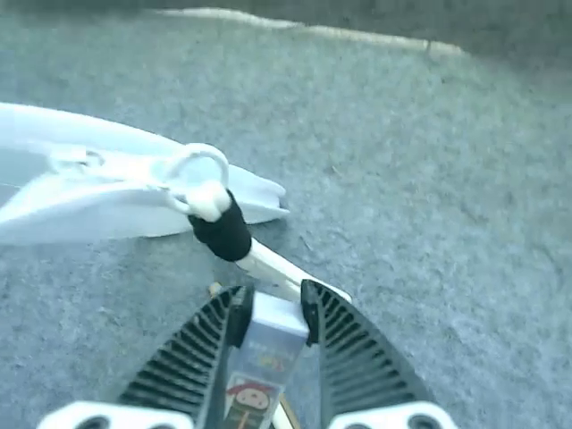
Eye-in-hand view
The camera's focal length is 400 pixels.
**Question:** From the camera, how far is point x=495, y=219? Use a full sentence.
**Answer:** From where the picture was taken, point x=495, y=219 is about 10.4 inches away.

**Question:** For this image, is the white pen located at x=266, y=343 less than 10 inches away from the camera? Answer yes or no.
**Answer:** Yes

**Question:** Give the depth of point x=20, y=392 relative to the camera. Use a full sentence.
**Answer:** The estimated depth of point x=20, y=392 from the camera is 11.6 inches.

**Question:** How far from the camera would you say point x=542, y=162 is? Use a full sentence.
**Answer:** From the viewpoint of this photo, point x=542, y=162 is 10.7 inches away.

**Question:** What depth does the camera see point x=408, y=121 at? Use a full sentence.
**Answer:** Point x=408, y=121 has a depth from the camera of 12.1 inches.

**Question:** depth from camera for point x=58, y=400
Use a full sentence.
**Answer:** The depth at point x=58, y=400 is 11.2 inches.

